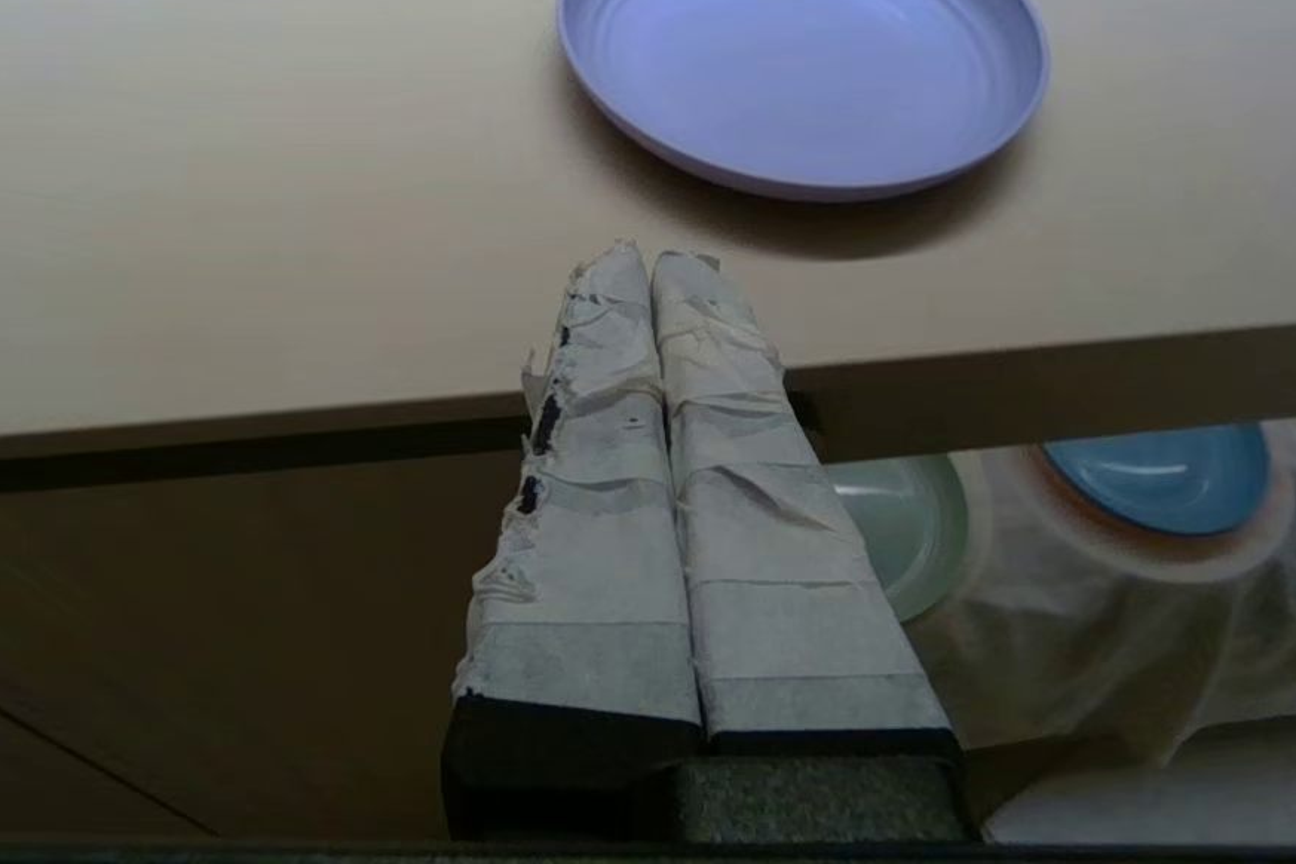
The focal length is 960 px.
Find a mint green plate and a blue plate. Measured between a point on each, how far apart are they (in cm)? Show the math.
Mint green plate: at (900, 495), depth: about 73.8 cm
Blue plate: at (1177, 480), depth: about 75.6 cm
Difference in the image plane: about 23.0 cm
Depth difference = 75.6 - 73.8 = 1.8 cm
Straight-line distance = sqrt(difference in the image plane^2 + depth difference^2) = sqrt(23.0^2 + 1.8^2) = 23.1 cm
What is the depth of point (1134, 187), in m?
0.380
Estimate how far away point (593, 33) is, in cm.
40.2
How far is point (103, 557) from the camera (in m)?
0.379
